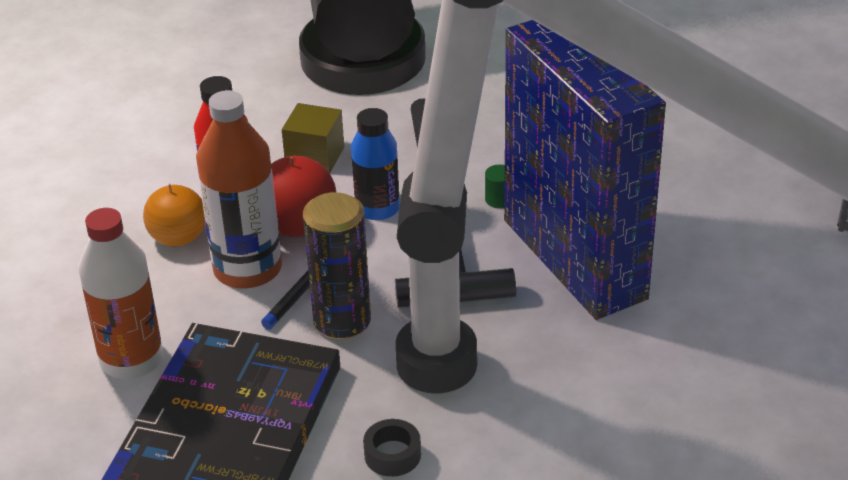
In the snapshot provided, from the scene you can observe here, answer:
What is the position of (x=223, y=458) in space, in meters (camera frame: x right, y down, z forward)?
(-0.165, 0.179, 1.301)

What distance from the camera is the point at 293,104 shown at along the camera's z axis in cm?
172.2

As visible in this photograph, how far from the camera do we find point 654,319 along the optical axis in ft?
4.746

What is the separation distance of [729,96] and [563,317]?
40.2 centimetres

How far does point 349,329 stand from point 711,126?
1.596 feet

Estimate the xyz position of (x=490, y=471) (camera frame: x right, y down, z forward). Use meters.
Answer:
(0.055, 0.191, 1.312)

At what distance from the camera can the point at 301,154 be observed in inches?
63.73

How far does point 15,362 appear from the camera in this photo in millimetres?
1426

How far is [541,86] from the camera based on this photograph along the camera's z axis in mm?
1390

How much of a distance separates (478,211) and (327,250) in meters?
0.252

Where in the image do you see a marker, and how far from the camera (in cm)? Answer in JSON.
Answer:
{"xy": [286, 302], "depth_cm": 146.1}

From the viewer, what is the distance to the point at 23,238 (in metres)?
1.559

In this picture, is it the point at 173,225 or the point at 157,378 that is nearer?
the point at 157,378

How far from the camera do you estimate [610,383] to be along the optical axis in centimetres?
138.6

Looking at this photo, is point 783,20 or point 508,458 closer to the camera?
point 508,458

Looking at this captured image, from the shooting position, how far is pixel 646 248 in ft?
4.665

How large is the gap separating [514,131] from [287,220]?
0.232 meters

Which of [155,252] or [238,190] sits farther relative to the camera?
[155,252]
